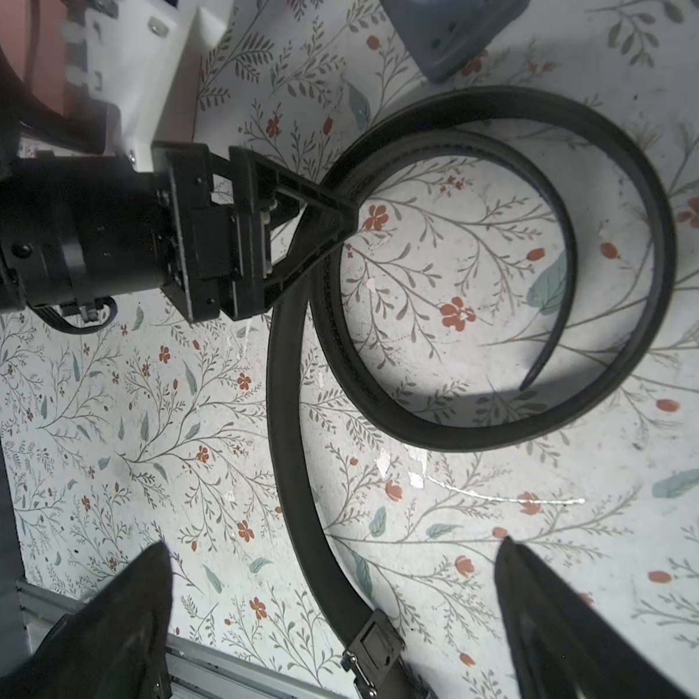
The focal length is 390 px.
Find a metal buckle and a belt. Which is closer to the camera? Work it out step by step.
Metal buckle: pixel (371, 653), depth ≈ 25.4 cm
Belt: pixel (414, 134), depth ≈ 22.6 cm
Depths: 22.6 < 25.4
Closer: belt
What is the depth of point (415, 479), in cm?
25.4
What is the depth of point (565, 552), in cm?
21.0
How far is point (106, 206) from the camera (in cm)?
16.8
